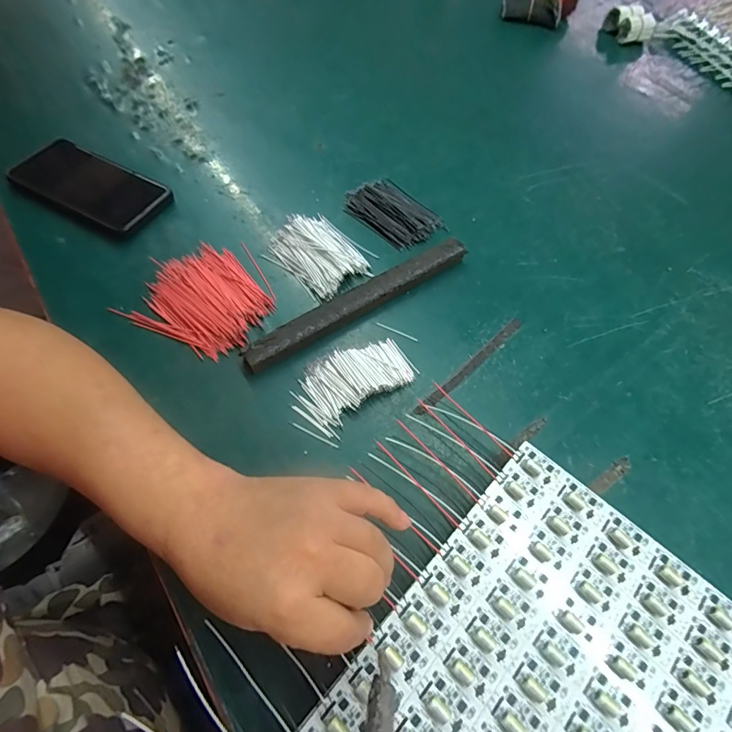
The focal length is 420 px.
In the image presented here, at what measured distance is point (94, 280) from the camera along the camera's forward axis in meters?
0.39

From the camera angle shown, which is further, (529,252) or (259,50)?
(259,50)

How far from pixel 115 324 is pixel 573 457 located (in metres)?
0.41

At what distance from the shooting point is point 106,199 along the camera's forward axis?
17.41 inches

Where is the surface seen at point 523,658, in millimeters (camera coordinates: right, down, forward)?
(95, 177, 256)

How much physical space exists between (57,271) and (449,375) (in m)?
0.38

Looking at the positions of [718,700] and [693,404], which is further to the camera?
[693,404]

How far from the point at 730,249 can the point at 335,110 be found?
510 mm

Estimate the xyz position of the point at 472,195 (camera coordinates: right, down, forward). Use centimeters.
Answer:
(12.5, -20.0, 49.8)

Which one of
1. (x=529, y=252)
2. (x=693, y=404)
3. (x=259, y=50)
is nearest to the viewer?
(x=693, y=404)

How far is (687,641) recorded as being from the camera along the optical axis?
0.27 meters

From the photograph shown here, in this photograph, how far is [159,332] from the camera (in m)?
0.38

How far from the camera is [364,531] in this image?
24.2 centimetres

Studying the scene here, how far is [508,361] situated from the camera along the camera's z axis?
38.5 cm

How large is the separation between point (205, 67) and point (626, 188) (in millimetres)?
584

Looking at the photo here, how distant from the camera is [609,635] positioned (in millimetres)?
265

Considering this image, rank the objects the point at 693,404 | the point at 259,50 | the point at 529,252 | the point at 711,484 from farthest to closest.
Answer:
the point at 259,50, the point at 529,252, the point at 693,404, the point at 711,484

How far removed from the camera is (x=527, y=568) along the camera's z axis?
0.926ft

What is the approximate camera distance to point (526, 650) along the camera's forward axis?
258 millimetres

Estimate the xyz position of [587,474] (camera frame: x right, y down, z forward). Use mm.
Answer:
(177, 86, 338)

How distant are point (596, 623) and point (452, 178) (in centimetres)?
46.1

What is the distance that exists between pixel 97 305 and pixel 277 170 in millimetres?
250

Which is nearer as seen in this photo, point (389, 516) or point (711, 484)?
point (389, 516)
